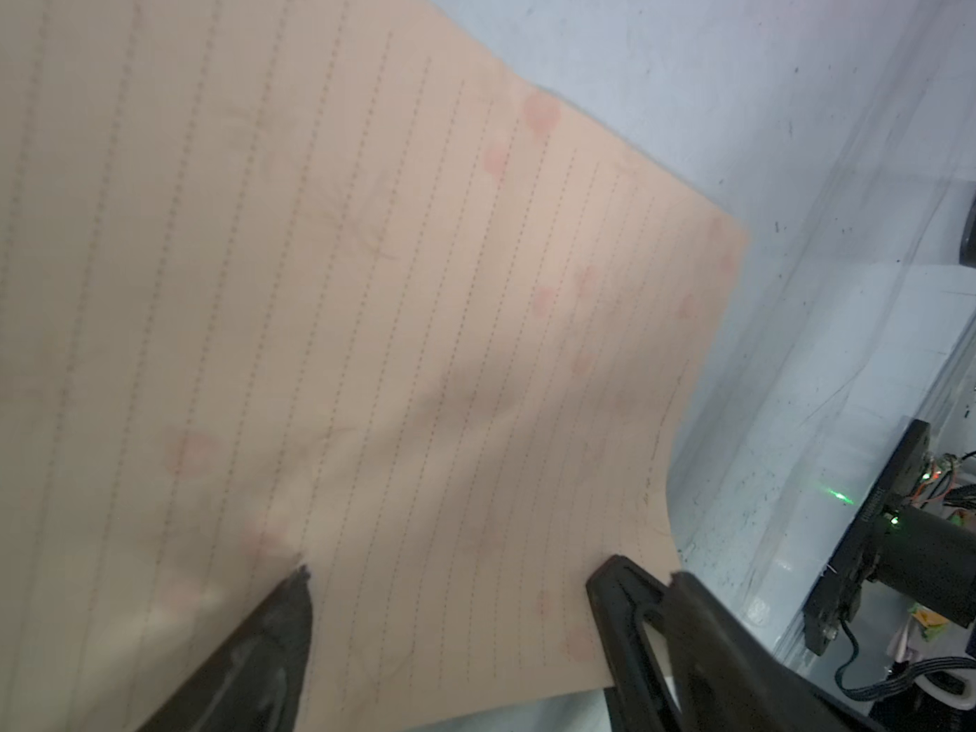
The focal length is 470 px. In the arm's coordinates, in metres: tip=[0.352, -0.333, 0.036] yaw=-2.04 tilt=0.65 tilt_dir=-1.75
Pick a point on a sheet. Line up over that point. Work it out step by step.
Sheet: pixel (233, 294)
Spot straight below the gripper: (414, 538)
Gap right in the picture ≈ -0.032 m
Gap up in the picture ≈ 0.059 m
Picture right, in the arm's axes = (cos(yaw), sin(yaw)) = (cos(-2.04), sin(-2.04)) = (-0.452, -0.892)
Picture up, in the arm's axes = (-sin(yaw), cos(yaw)) = (0.892, -0.452)
Move = gap right × picture right + gap up × picture up = -0.032 × (-0.452, -0.892) + 0.059 × (0.892, -0.452) = (0.067, 0.002) m
Goal = tip + move = (0.352, -0.333) + (0.067, 0.002) = (0.419, -0.331) m
Length of the move = √(0.067² + 0.002²) = 0.067 m
Already lined up (within 0.02 m)? 0.067 ≥ 0.02, so no
